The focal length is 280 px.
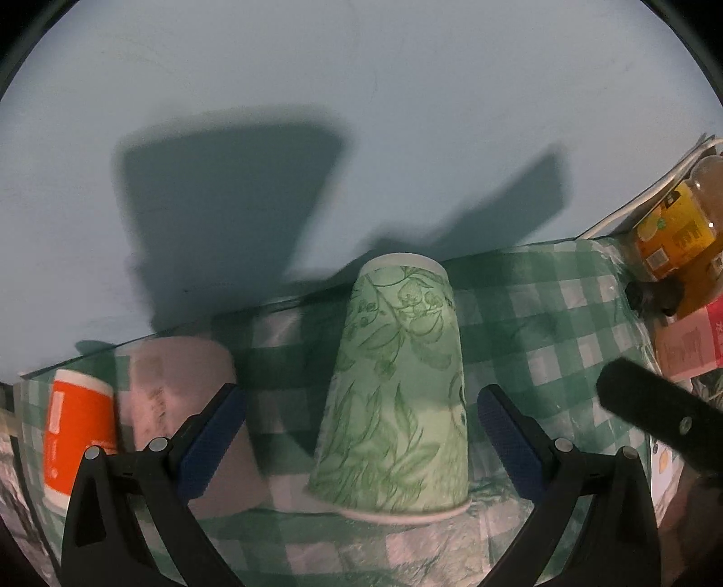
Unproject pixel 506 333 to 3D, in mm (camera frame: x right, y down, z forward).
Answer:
(117, 23, 199)

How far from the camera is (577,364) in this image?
0.627 ft

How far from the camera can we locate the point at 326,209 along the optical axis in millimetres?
127

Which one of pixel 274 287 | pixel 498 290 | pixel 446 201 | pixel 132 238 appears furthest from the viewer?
pixel 498 290

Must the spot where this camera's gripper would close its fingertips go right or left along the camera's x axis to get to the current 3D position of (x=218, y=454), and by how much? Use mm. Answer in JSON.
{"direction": "left", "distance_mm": 47}

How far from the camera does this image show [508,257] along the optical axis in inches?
8.71

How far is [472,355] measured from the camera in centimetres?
19.1

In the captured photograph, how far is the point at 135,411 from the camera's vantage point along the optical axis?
0.328 ft

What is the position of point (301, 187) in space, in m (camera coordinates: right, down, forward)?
(-0.024, -0.049, 0.109)

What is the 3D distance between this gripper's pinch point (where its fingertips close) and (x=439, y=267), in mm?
77

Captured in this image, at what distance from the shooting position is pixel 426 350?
0.119 meters

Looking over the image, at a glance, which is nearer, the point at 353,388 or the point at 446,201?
the point at 353,388

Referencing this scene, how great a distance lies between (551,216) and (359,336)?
0.634 feet

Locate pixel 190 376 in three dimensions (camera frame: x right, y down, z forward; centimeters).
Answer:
(-8.4, 3.6, 11.7)

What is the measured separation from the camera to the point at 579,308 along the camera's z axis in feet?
0.694

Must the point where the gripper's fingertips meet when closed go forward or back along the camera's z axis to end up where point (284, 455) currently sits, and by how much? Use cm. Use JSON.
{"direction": "forward", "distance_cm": 2.8}

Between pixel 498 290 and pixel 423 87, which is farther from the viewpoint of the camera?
pixel 498 290

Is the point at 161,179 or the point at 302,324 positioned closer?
the point at 161,179

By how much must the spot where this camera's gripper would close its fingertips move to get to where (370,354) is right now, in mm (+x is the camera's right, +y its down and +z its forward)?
(5, -13, -9)

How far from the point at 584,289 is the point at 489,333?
0.456ft

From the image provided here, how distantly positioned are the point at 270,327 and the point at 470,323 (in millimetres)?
148

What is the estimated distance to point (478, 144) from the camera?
10.5 cm

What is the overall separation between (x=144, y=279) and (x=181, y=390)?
6.8 cm

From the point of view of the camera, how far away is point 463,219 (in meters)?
0.166

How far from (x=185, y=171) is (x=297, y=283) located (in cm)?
11.4

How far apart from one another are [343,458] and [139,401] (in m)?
0.104

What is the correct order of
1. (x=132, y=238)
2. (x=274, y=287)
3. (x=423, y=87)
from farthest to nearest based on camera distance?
(x=274, y=287) → (x=132, y=238) → (x=423, y=87)
